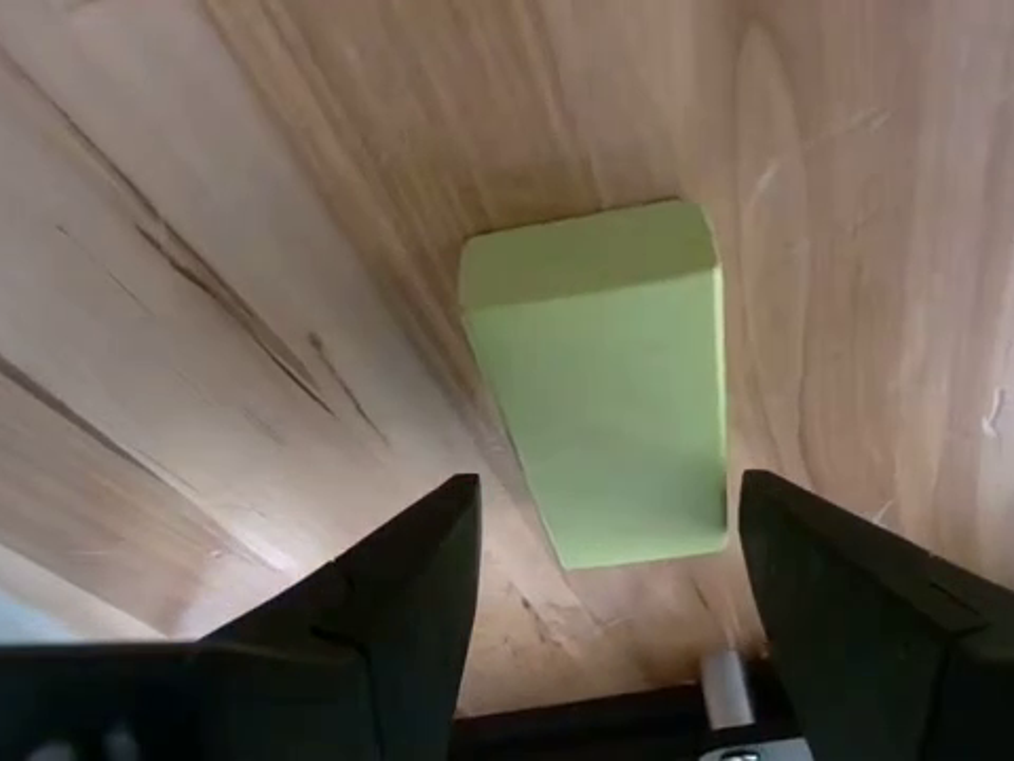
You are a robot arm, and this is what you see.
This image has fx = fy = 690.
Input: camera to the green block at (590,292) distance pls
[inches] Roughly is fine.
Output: 3 in
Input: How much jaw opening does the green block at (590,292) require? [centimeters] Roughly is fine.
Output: 3 cm
